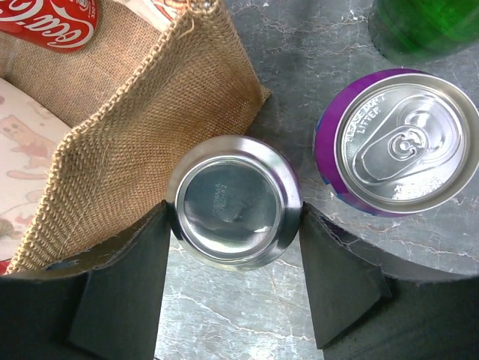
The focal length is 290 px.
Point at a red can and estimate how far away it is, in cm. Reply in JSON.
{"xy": [234, 202], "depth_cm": 13.0}
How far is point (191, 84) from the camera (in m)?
0.115
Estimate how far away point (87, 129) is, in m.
0.090
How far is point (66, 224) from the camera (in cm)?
10.7
